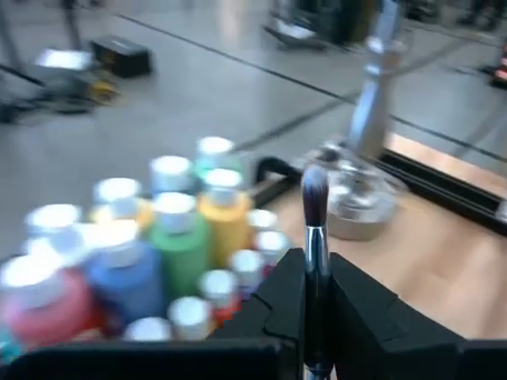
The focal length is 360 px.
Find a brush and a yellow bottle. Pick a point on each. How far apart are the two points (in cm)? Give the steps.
Brush: at (315, 178), depth: about 9.6 cm
Yellow bottle: at (224, 201), depth: about 31.2 cm
Offset across the image: about 5.8 cm
Depth offset = 31.2 - 9.6 = 21.6 cm
Straight-line distance = sqrt(offset across the image^2 + depth offset^2) = sqrt(5.8^2 + 21.6^2) = 22.4 cm
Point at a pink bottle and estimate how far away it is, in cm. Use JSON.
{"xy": [46, 316], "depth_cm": 22.2}
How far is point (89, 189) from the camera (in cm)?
180.6
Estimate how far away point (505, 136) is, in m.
2.720
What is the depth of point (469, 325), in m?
0.408
